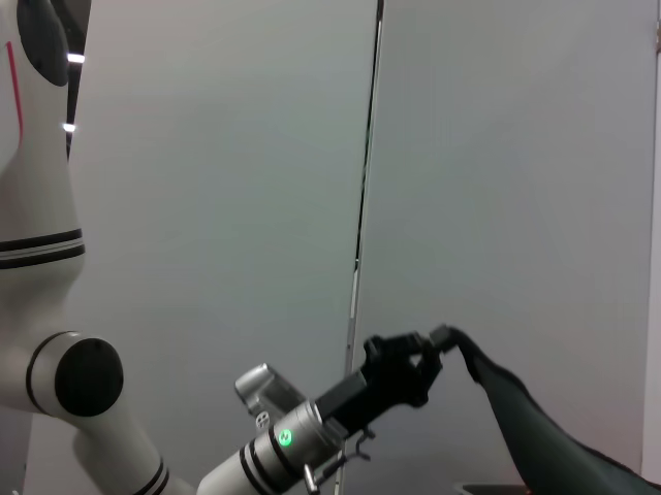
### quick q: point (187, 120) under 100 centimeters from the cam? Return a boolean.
true

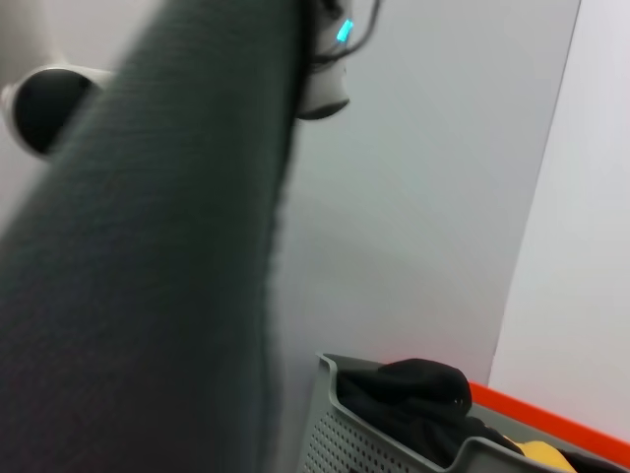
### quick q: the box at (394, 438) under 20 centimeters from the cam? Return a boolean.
false

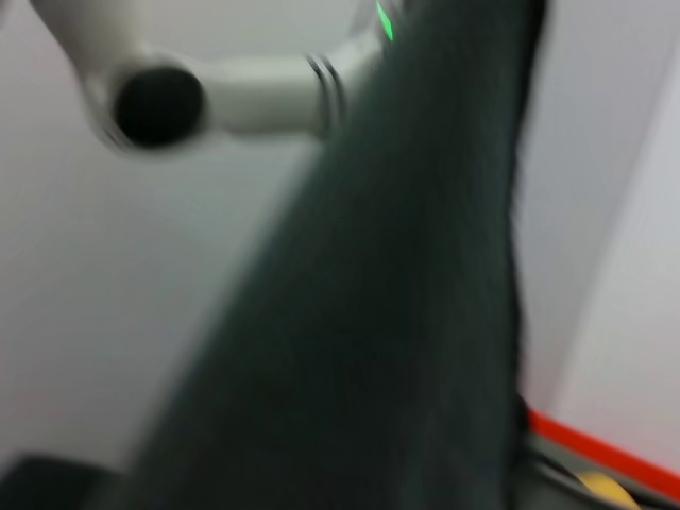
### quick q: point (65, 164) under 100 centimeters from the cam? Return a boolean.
true

